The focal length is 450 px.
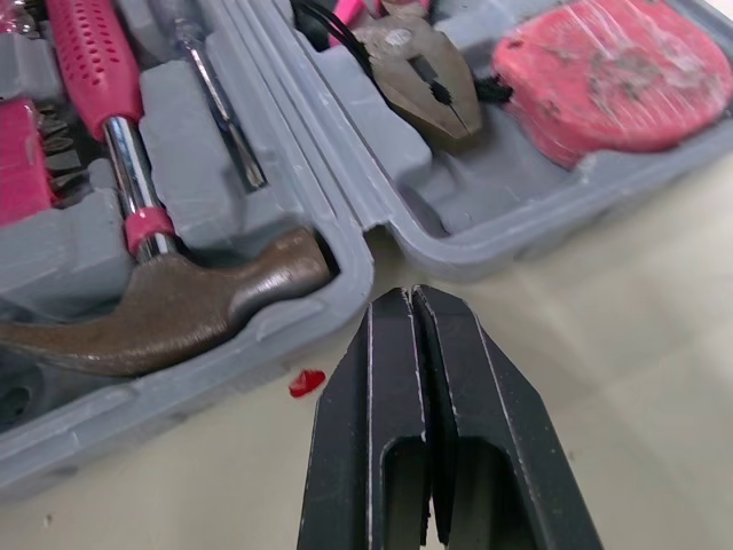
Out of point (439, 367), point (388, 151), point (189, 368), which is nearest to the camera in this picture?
point (439, 367)

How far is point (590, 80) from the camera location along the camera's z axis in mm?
124

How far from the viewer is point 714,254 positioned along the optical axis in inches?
4.88

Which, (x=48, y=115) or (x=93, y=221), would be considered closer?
(x=93, y=221)

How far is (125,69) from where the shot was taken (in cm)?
14.0

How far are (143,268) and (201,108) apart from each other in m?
0.054

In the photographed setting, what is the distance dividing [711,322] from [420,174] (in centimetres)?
8.6

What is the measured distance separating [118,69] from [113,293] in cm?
7.3

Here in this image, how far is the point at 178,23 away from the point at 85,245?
3.51 inches

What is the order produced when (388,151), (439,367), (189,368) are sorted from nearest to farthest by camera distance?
(439,367)
(189,368)
(388,151)

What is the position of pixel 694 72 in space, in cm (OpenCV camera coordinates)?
(9.2, -5.7, 12.3)

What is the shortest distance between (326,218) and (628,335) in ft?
0.277

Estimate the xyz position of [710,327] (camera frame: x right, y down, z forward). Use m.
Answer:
(0.091, 0.013, 0.116)

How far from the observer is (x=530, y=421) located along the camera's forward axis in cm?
6.0

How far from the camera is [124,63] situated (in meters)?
0.142

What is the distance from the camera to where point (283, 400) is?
4.52 inches

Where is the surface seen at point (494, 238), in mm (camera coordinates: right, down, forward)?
(30, -9, 106)

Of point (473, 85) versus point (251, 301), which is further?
point (473, 85)

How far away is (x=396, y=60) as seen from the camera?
0.437 ft

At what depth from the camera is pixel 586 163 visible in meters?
0.116

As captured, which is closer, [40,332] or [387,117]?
[40,332]

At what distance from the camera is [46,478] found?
9.8 cm

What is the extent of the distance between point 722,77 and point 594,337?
81mm
